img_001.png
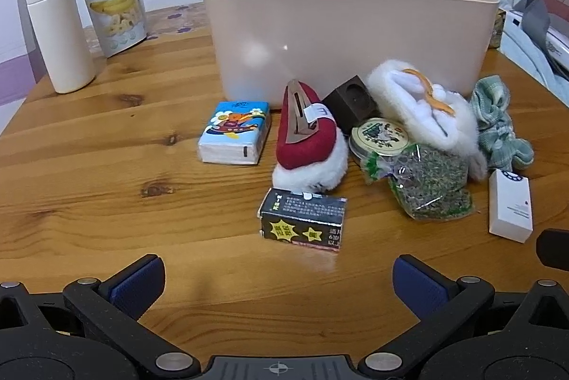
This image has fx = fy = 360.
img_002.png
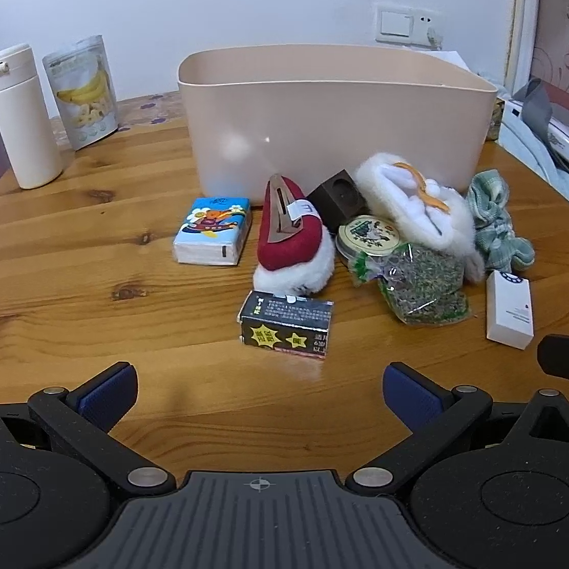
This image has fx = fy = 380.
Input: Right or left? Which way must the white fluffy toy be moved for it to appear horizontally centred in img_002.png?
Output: left
